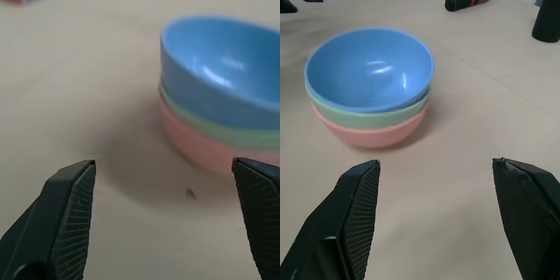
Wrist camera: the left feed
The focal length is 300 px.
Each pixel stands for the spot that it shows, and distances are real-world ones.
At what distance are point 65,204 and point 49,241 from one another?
0.034ft

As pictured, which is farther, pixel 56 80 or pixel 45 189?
pixel 56 80

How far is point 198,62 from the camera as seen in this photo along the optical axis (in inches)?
10.68

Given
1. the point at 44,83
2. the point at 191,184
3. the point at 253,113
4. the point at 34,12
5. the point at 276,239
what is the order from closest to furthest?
1. the point at 276,239
2. the point at 253,113
3. the point at 191,184
4. the point at 44,83
5. the point at 34,12

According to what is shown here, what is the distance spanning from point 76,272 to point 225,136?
140mm

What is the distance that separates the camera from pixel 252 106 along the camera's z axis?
16.9cm

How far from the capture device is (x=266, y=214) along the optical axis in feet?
0.254

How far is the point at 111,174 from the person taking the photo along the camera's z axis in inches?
9.57

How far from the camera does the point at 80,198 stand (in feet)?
0.262

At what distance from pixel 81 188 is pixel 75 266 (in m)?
0.020

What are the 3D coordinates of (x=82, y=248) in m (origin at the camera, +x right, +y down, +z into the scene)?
(-0.015, 0.029, 0.079)

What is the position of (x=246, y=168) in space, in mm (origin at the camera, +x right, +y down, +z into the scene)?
(33, 9, 93)

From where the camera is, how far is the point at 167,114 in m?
0.213

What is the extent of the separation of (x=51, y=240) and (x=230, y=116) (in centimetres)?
14.2

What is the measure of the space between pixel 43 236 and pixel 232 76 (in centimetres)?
25.2

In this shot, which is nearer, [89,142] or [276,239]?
[276,239]

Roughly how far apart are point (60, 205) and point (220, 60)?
243 mm

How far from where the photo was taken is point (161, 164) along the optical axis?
0.250 metres

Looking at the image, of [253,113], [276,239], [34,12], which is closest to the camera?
[276,239]

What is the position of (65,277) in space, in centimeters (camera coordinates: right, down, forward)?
(-1.6, 3.0, 6.5)

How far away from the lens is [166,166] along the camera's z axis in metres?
0.249

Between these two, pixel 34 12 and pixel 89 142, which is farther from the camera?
pixel 34 12

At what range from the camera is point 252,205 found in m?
0.087
